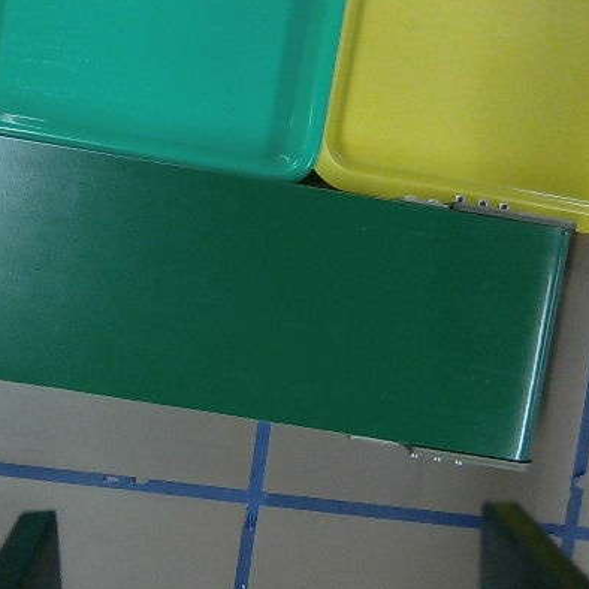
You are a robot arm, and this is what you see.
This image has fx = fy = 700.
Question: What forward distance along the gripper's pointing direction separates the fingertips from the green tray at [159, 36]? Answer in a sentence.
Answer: The approach depth from the fingertips to the green tray at [159, 36] is about 34.6 centimetres.

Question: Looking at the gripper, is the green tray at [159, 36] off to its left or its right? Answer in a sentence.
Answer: To center on the green tray at [159, 36], the arm must translate left.

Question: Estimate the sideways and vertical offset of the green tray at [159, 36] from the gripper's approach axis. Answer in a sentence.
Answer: The sideways and vertical offset from the gripper's axis to the green tray at [159, 36] is 5.1 centimetres to the left and 18.5 centimetres up.

